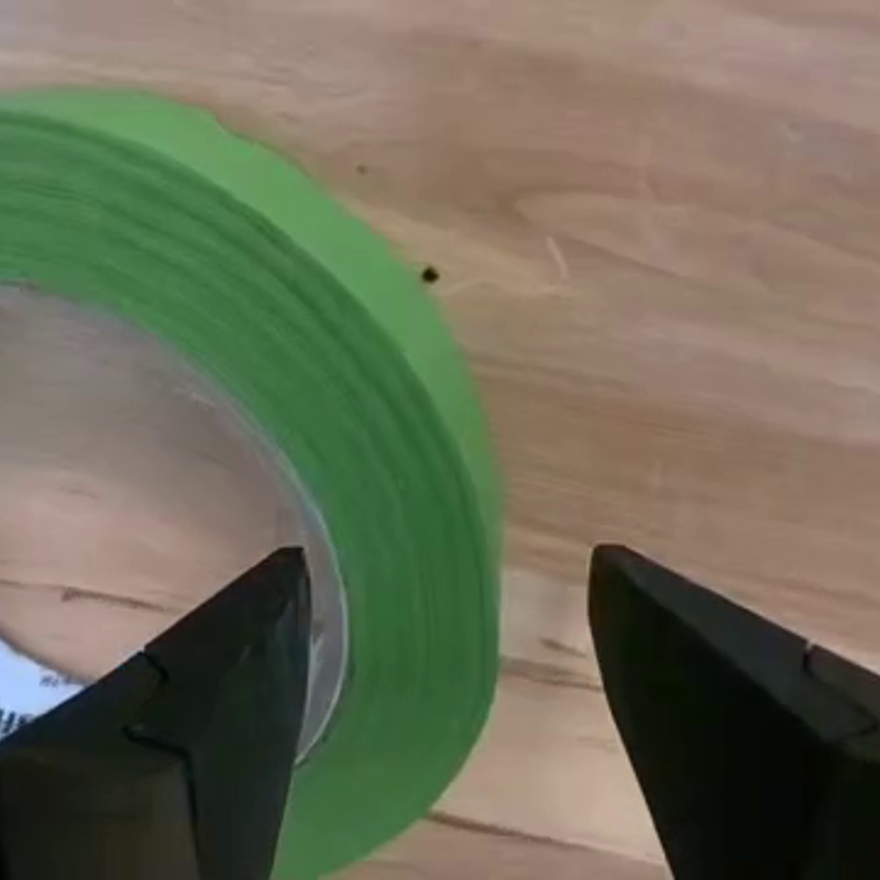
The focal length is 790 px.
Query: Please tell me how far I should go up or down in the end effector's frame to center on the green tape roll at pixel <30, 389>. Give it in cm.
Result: Go 1.9 cm up.
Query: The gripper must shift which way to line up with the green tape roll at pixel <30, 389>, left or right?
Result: Easy: left.
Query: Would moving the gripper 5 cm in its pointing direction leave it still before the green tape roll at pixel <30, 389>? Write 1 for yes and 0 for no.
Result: 0
